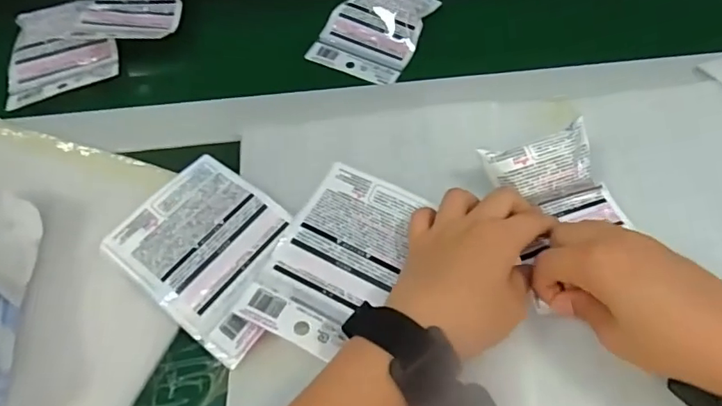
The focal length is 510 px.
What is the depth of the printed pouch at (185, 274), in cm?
36.7
